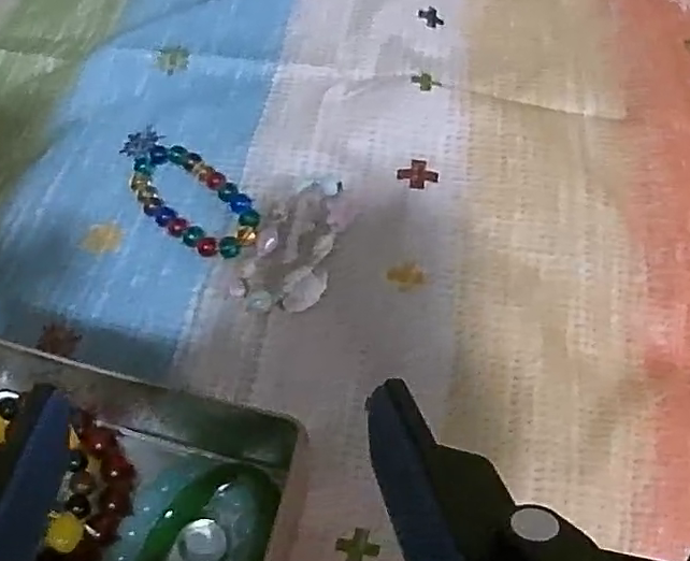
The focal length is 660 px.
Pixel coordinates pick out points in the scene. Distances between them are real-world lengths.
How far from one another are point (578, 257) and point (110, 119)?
25.0 cm

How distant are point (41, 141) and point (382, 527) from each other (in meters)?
0.26

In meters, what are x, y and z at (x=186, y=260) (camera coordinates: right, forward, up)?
(-0.071, 0.292, 0.009)

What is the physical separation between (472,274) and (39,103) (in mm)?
254

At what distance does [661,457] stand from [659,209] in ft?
0.41

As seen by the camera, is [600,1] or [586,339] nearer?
[586,339]

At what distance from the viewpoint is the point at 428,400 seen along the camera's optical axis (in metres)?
0.26

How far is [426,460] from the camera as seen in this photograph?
0.323ft

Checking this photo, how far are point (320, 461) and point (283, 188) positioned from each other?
0.13 metres

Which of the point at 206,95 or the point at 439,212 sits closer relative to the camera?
the point at 439,212

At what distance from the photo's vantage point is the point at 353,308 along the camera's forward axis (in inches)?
11.01

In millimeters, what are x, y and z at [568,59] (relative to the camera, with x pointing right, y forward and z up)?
(134, 358, 125)

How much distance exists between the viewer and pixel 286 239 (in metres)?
0.29

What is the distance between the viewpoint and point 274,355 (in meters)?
0.27

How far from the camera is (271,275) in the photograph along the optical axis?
0.29 m

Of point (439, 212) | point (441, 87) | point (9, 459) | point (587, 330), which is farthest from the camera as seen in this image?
point (441, 87)

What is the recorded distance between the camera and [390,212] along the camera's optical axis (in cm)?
30.4

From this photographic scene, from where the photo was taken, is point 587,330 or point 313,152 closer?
point 587,330

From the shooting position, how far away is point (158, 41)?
0.36 meters

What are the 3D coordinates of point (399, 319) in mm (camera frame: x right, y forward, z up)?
(23, 277, -16)

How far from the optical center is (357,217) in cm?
30.2

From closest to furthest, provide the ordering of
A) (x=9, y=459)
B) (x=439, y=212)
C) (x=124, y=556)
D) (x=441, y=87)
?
(x=9, y=459) < (x=124, y=556) < (x=439, y=212) < (x=441, y=87)

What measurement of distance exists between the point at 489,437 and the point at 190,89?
0.23 metres
